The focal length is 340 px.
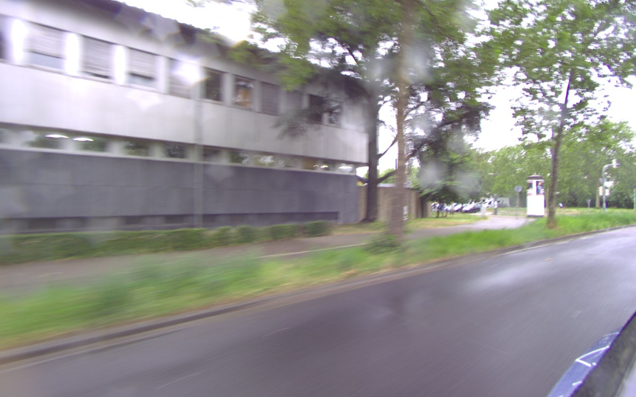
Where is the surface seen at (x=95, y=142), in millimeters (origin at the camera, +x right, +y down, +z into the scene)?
(-9609, -2319, 14565)

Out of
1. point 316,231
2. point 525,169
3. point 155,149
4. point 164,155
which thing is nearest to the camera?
point 316,231

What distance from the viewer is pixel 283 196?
60.1 feet

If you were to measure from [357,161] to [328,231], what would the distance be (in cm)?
876

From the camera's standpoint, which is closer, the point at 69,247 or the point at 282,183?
the point at 69,247

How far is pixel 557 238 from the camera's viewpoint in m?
12.8

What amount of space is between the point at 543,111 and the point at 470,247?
34.9ft

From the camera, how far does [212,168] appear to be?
52.0 feet

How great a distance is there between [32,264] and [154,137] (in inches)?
290

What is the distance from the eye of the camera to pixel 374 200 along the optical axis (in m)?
18.7

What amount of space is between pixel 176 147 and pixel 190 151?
67.3 inches

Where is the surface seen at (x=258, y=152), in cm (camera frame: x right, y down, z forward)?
(-309, -226, 1755)

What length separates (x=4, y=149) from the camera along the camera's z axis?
11.3m

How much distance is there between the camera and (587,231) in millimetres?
15231

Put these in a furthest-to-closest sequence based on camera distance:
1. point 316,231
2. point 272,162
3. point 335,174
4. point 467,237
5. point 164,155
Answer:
1. point 335,174
2. point 272,162
3. point 164,155
4. point 316,231
5. point 467,237

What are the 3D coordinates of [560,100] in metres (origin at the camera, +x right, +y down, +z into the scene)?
(11.20, -4.39, 15.89)

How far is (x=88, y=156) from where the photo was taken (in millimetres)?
12780

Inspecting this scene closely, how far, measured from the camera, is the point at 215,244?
10672 millimetres

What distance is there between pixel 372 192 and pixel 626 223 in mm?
14416

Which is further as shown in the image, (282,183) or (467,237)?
(282,183)

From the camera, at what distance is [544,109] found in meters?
14.3

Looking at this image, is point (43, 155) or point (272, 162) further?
point (272, 162)

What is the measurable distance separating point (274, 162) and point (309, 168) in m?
2.45
